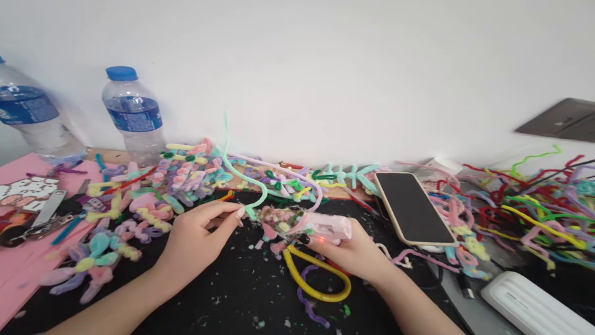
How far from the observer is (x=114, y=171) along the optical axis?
323mm

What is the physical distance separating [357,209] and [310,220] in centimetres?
19.5

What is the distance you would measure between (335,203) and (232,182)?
7.93 inches

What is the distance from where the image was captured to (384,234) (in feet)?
1.266

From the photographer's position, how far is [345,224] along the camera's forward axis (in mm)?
244

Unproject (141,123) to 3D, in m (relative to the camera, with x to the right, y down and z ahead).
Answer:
(-0.225, -0.084, 0.264)

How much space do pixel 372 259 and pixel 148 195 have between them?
0.320 metres

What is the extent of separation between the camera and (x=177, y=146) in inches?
12.81

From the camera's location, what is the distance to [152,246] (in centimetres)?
27.7

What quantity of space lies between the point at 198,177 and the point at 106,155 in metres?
0.223

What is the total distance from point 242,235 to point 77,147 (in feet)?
1.158

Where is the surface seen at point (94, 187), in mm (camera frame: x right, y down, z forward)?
(-315, 42, 296)

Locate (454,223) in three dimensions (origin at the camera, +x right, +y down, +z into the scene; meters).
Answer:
(0.256, 0.118, 0.398)

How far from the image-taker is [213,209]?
25.1 centimetres

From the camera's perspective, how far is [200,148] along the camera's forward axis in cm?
32.8

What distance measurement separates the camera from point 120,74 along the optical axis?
0.214m

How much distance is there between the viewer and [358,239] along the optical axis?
0.278 meters
